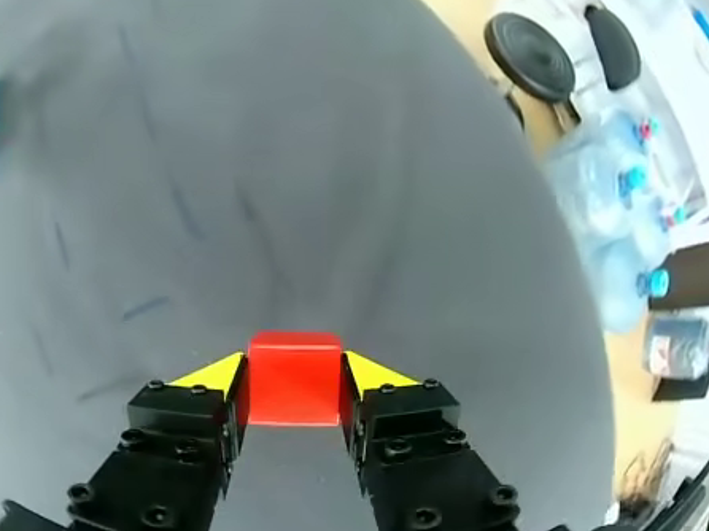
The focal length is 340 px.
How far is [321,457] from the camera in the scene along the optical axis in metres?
0.164

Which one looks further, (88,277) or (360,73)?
(360,73)

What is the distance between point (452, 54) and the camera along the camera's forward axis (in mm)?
198

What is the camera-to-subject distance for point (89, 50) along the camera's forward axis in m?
0.156

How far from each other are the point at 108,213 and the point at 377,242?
0.508ft

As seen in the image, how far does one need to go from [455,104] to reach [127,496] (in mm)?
238

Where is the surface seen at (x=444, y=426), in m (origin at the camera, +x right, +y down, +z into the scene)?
(0.023, 0.039, 0.074)

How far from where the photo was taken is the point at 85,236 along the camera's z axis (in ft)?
0.493

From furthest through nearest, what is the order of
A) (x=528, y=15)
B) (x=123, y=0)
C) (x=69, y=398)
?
(x=528, y=15) > (x=123, y=0) > (x=69, y=398)

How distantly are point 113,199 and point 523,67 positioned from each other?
0.932 metres

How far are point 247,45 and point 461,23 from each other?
4.524 feet

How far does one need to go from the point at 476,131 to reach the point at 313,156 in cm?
10.6

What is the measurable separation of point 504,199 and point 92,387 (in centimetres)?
27.4

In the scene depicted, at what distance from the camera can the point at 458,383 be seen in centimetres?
17.9

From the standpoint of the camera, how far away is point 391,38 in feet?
0.627

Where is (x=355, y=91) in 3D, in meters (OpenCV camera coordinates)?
(0.003, -0.104, 0.183)

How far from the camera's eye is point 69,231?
14.8cm

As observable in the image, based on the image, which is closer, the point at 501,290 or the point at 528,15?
the point at 501,290

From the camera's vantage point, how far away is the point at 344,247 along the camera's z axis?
0.174 meters

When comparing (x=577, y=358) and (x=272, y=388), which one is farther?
(x=577, y=358)

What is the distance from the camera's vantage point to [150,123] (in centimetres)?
16.2

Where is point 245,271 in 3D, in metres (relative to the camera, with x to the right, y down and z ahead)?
(-0.055, 0.003, 0.165)

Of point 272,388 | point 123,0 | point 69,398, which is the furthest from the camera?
point 123,0
